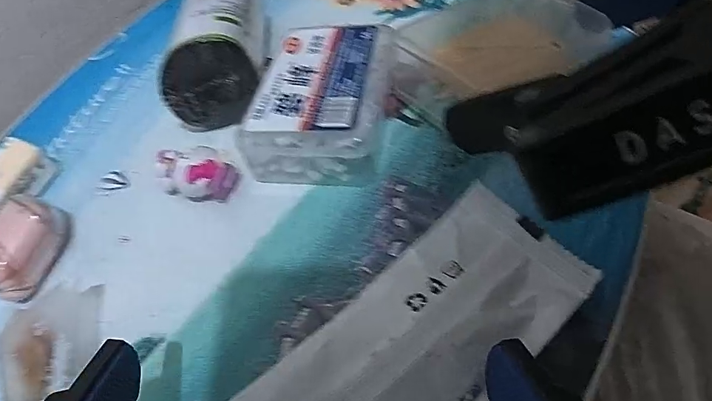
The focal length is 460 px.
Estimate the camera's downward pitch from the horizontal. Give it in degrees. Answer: 51
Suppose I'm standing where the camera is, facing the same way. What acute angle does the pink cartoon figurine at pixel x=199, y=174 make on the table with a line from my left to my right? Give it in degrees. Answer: 30
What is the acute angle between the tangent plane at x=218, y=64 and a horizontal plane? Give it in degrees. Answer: 84
